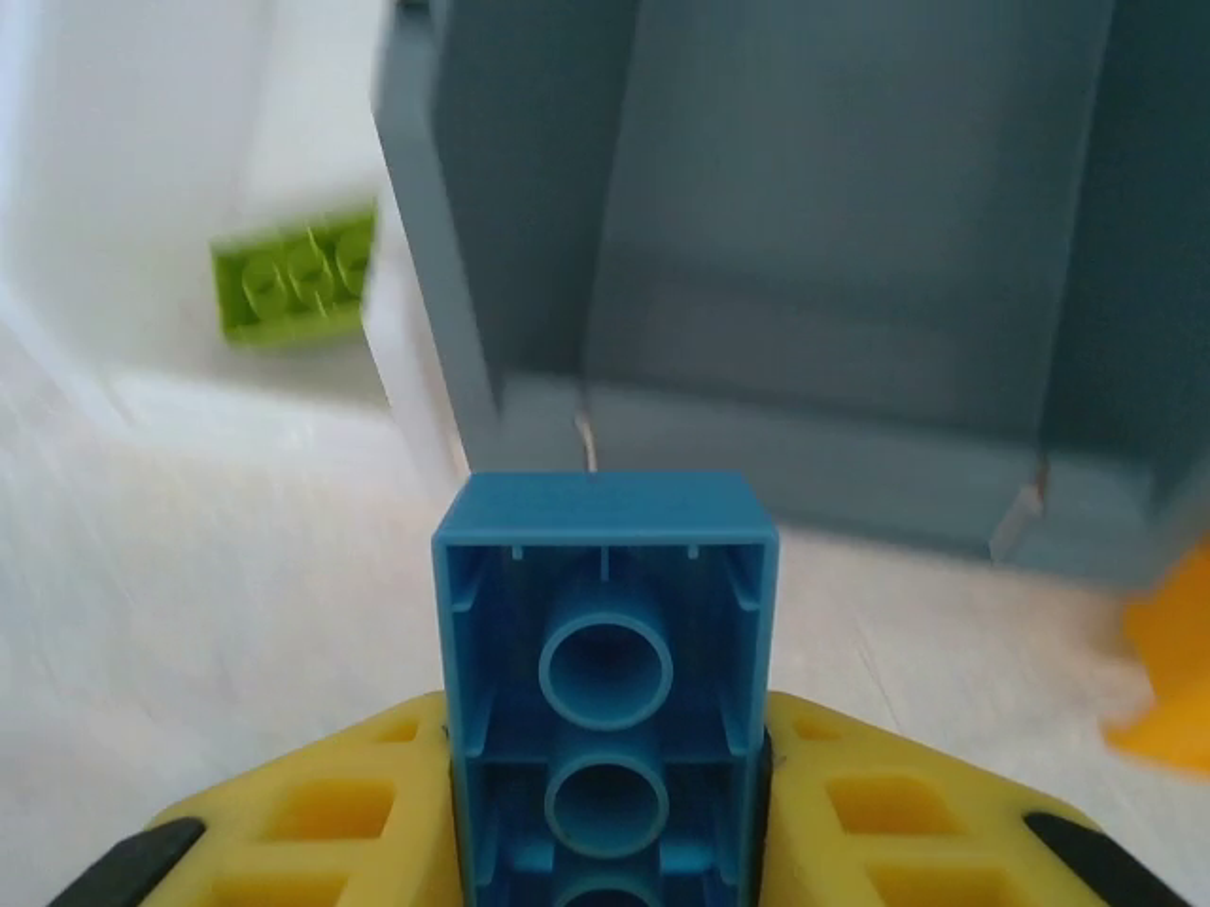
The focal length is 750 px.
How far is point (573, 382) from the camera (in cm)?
16.5
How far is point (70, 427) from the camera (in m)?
0.264
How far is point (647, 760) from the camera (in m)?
0.073
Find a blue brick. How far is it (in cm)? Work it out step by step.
Position in the image: (607, 596)
Opposite edges: (447, 689), (764, 689)
Apparent size = 764 - 447 = 317 px
Real size: about 3.0 cm
Distance = focal length * real size / apparent size = 750 * 3.0 / 317 = 7.1 cm
